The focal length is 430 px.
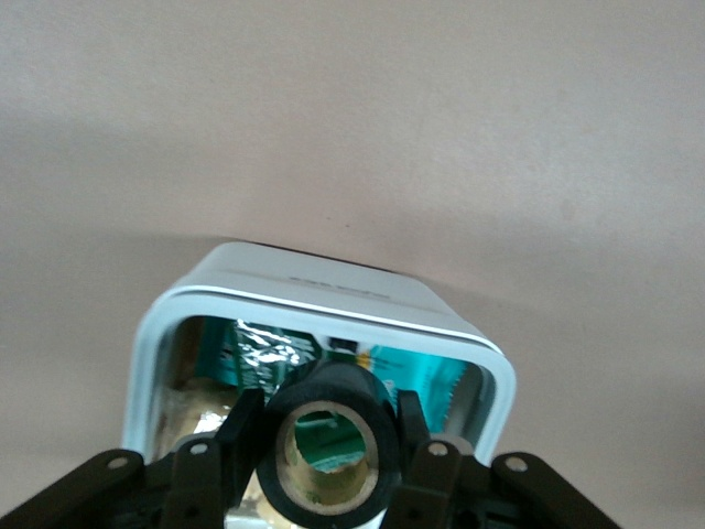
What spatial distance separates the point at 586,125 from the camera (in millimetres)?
272

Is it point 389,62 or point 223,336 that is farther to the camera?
point 389,62

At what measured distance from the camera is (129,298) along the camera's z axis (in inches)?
10.45

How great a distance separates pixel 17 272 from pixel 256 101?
0.577 ft

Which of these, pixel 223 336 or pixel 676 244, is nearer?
pixel 223 336

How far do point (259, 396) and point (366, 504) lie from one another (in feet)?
0.169

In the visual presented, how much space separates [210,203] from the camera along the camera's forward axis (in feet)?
0.842

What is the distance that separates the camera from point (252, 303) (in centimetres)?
15.1

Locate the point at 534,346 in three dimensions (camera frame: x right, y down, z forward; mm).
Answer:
(130, 56, 309)

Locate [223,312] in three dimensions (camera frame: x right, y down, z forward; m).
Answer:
(-0.047, 0.015, 0.150)

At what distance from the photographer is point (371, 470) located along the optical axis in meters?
0.143

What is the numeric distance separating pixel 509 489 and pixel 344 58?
0.754 ft

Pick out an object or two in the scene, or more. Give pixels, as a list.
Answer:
- tape ring (327,443)

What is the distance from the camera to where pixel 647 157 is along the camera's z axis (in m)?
0.282

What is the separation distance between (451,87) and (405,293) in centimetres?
13.1

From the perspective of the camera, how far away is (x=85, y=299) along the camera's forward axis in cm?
26.2

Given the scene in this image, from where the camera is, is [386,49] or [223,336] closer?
[223,336]

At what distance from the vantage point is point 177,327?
15.3cm
